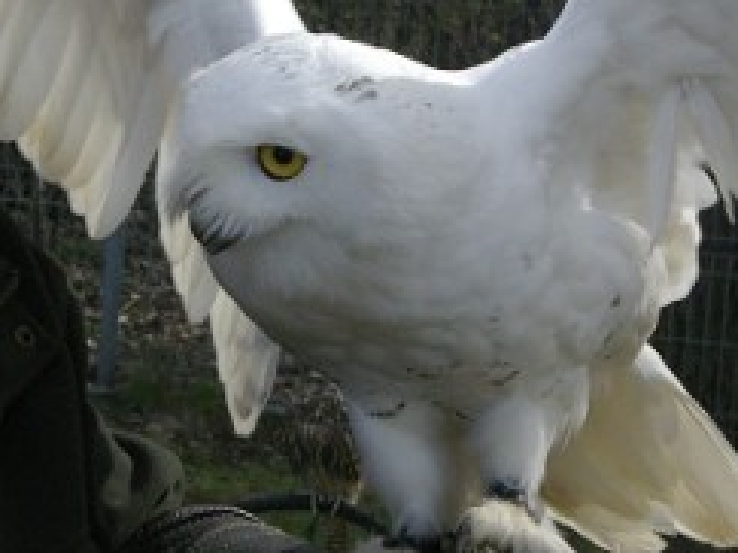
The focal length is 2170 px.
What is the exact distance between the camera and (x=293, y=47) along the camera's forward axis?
8.94 feet

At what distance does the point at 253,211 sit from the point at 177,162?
0.16 meters

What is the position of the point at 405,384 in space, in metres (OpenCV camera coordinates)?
(0.05, 0.14, 2.78)

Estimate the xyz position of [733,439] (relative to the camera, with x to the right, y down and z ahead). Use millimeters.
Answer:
(1010, 451, 6225)

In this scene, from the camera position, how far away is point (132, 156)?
3696 millimetres

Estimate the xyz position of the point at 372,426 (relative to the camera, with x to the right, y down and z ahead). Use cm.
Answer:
(0, 20, 286)

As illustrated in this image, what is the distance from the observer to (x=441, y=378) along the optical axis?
2745mm

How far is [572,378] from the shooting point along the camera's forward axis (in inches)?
114

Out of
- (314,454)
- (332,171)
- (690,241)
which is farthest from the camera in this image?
(314,454)

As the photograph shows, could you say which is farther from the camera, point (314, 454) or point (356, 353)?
point (314, 454)

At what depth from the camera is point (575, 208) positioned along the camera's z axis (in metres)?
2.82

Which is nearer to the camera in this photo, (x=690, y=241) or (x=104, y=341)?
(x=690, y=241)

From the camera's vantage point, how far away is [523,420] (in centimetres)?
283

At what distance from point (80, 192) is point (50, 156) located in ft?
0.28

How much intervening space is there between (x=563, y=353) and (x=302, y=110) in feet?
1.58

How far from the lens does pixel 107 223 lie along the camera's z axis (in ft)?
12.0

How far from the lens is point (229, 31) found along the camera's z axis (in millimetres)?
3352

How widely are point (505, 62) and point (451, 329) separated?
16.5 inches

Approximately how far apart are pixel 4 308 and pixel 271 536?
51 centimetres

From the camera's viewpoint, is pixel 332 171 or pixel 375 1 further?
pixel 375 1

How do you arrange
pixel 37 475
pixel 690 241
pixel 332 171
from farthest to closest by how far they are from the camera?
pixel 690 241
pixel 332 171
pixel 37 475

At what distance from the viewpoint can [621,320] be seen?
287cm

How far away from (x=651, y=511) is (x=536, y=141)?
812 millimetres
